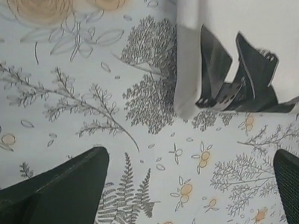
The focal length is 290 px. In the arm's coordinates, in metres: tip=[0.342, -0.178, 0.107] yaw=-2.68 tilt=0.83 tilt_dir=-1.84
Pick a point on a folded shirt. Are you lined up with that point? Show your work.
Folded shirt: at (271, 5)
Spot straight below the gripper: (119, 114)
Error right in the image ≈ 0.105 m
Error up in the image ≈ 0.078 m
Image right, in the arm's axes = (cos(yaw), sin(yaw)) = (cos(-2.68), sin(-2.68)) = (-0.895, -0.445)
Image up, in the arm's axes = (-sin(yaw), cos(yaw)) = (0.445, -0.895)
Move = error right × image right + error up × image up = 0.105 × (-0.895, -0.445) + 0.078 × (0.445, -0.895) = (-0.059, -0.117) m
New position = tip + move = (0.342, -0.178) + (-0.059, -0.117) = (0.283, -0.295) m
Length of the move = √((-0.059)² + (-0.117)²) = 0.131 m
Lined up (within 0.02 m)? 0.131 ≥ 0.02, so no
